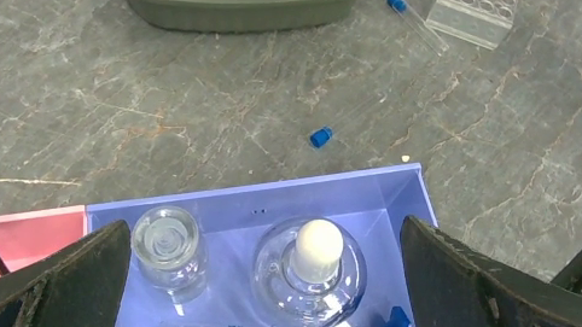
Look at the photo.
1. Is the cap at pixel (319, 239)'s width bigger than 1.3 cm?
(A) Yes
(B) No
A
